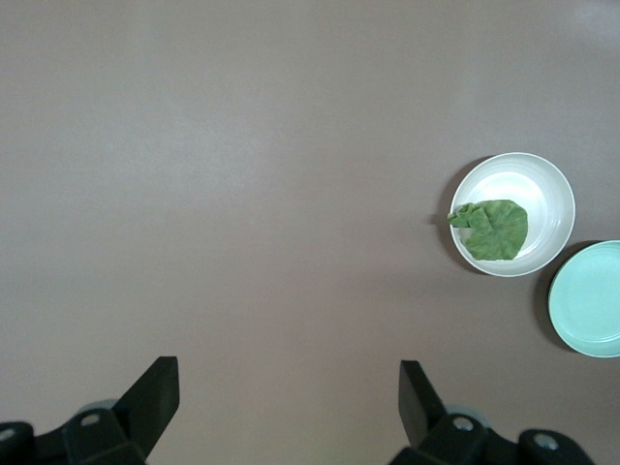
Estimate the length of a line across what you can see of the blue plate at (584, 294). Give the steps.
Actual span ~ 17.8 cm
Opposite edges: (584, 249), (584, 353)
Span in the image = 353 - 249 = 104 px
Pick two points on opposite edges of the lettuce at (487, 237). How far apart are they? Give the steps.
Actual span ~ 9.7 cm
Opposite edges: (487, 201), (487, 260)
Span in the image = 260 - 201 = 59 px
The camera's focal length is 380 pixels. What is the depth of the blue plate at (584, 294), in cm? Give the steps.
Distance = focal length * actual span / span in the image = 380 * 17.8 / 104 = 65.0 cm
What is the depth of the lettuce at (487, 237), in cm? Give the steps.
Distance = focal length * actual span / span in the image = 380 * 9.7 / 59 = 62.5 cm
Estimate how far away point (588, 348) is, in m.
0.631
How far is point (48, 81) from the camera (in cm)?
59.7
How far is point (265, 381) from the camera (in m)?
0.659
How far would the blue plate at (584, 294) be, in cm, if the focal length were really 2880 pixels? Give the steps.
Distance = focal length * actual span / span in the image = 2880 * 17.8 / 104 = 492.9 cm
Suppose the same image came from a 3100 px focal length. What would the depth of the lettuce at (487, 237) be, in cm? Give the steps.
Distance = focal length * actual span / span in the image = 3100 * 9.7 / 59 = 509.7 cm
